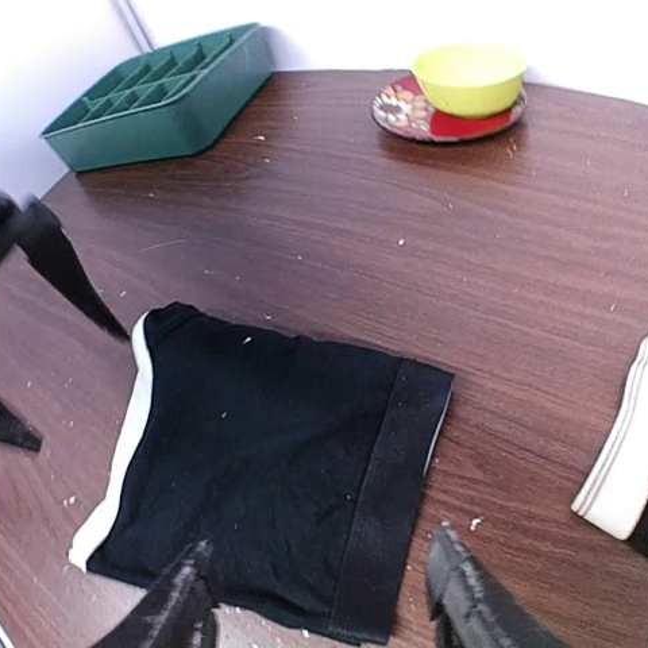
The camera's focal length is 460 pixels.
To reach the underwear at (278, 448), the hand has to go left.
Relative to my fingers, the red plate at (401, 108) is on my right.
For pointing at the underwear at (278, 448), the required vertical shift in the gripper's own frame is down.
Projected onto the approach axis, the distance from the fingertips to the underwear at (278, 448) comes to 14.5 centimeters.
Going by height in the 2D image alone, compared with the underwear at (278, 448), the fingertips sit lower.
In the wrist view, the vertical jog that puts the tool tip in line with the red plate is 11.4 centimeters up.
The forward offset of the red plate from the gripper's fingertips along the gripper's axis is 42.7 centimeters.
